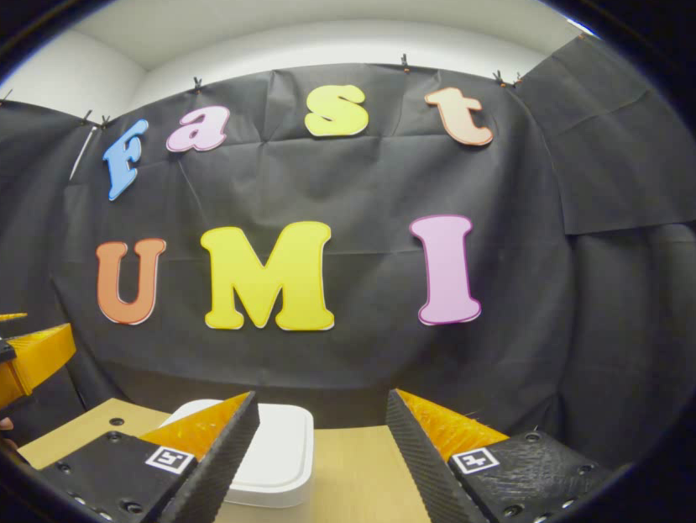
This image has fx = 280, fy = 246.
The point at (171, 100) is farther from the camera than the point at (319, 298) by 9.8 cm.
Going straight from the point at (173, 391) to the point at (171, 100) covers 125.5 cm.
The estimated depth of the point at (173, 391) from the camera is 58.2 cm.
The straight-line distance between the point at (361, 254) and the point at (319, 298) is 15.8 cm.
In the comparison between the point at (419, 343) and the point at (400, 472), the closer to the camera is the point at (400, 472).
